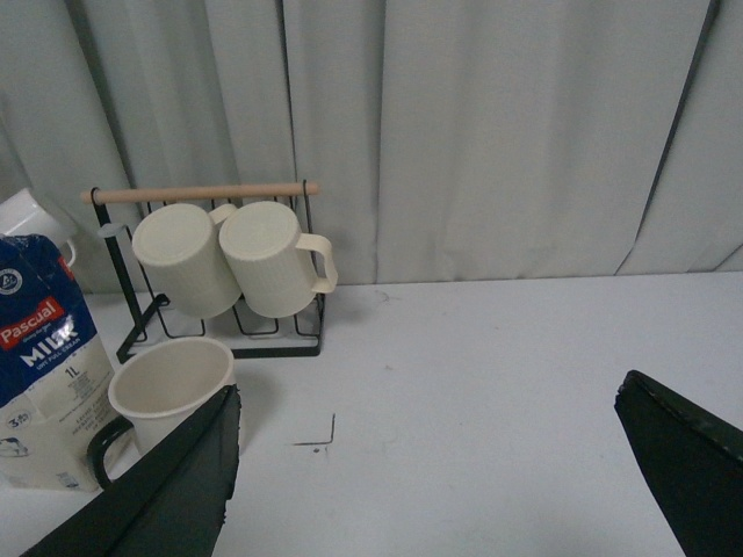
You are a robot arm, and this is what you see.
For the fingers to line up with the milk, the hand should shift 9.2 inches to the left.
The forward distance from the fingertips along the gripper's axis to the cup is 9.1 inches.
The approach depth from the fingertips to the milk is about 6.6 inches.
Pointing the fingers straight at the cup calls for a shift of 7.5 inches to the left and 8.5 inches down.
